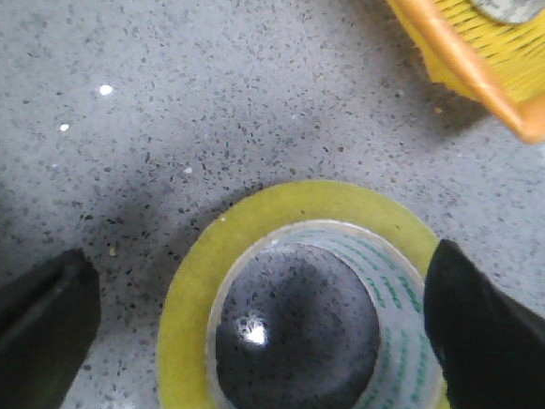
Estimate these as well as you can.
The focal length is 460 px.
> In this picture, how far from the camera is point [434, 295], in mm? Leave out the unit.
102
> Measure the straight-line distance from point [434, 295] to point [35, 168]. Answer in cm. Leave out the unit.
16.6
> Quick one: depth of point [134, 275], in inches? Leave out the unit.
7.5
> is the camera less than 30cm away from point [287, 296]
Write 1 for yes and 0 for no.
1
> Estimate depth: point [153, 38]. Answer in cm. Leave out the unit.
21.4
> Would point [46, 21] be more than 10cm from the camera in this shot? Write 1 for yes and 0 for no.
1
